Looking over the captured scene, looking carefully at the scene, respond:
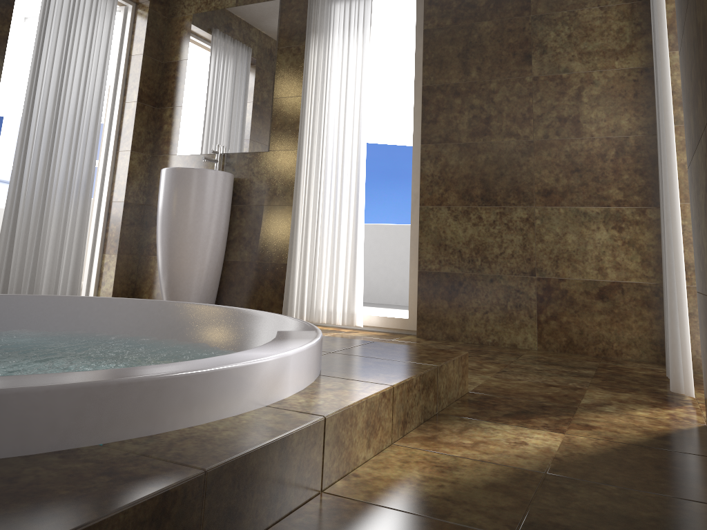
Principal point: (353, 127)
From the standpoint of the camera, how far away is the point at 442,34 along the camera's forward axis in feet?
11.7

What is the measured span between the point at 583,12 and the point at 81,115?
3065 mm

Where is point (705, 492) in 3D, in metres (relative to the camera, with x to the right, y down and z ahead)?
(0.67, 0.69, 1.14)

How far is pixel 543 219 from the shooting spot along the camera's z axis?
309 centimetres

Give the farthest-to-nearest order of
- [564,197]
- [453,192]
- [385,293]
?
[385,293], [453,192], [564,197]

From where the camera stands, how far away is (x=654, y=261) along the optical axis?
2836mm

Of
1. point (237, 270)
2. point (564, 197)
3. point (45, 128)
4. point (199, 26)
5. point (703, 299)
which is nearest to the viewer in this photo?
point (703, 299)

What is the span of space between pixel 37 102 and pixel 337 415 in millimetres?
3081

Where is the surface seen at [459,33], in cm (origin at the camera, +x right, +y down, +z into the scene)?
(62, -56, 352)

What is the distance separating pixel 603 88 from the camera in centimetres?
310

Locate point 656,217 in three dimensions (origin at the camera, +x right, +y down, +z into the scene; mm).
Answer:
(1458, 430, 2873)

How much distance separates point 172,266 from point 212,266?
0.23 metres

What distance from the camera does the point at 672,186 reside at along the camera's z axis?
207 centimetres

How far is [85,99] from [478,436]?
3256 mm

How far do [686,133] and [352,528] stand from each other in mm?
1428

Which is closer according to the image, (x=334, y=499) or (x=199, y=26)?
(x=334, y=499)

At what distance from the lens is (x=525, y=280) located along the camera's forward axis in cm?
307

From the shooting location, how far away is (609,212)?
2.97m

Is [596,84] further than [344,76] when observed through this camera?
No

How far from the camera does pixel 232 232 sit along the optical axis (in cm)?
391

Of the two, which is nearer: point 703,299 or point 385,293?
point 703,299

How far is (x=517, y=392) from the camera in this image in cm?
196

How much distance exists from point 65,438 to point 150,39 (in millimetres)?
3890
